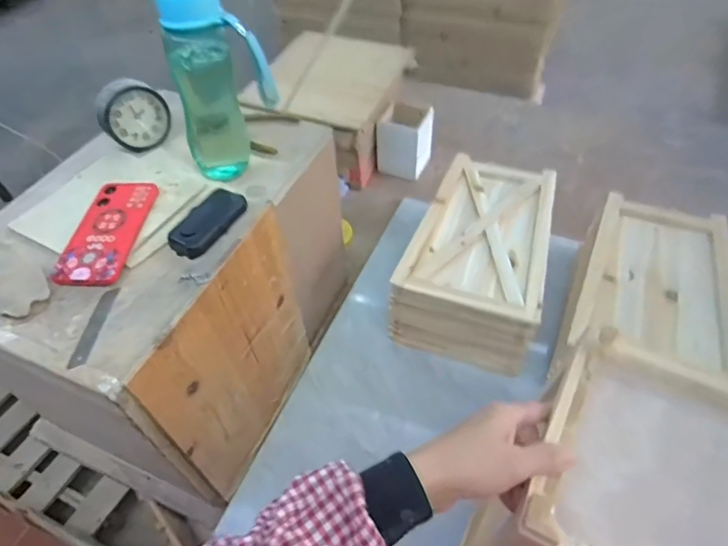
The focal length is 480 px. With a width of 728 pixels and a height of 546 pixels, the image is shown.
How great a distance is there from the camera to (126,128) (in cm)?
70.8

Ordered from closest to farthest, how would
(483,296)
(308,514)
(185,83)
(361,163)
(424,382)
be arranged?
(308,514) < (185,83) < (483,296) < (424,382) < (361,163)

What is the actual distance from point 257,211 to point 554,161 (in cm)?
95.4

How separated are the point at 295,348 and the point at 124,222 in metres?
0.35

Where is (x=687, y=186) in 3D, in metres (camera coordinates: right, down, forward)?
(0.883, -0.237, 1.317)

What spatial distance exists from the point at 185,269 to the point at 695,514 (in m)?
0.54

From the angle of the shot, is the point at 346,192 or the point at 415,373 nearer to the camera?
the point at 415,373

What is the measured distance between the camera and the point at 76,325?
52.5 cm

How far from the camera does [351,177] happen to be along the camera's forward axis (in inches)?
46.73

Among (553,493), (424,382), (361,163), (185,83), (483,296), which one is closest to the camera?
(553,493)

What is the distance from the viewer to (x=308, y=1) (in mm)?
1533

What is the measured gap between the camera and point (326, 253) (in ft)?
2.87

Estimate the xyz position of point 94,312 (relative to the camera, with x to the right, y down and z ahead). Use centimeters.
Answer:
(-30.1, 4.4, 53.7)

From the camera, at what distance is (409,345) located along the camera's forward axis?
0.88 metres

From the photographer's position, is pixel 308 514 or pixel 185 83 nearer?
pixel 308 514

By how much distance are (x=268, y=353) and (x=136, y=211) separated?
273mm

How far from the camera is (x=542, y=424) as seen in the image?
0.43m

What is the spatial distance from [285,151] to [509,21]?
1.11m

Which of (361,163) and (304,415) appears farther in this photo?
(361,163)

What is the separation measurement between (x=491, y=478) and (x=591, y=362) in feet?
0.54

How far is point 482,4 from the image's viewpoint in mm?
1467

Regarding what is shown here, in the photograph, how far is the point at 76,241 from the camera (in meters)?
0.58

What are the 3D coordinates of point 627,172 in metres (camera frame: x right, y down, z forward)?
(0.786, -0.302, 1.440)
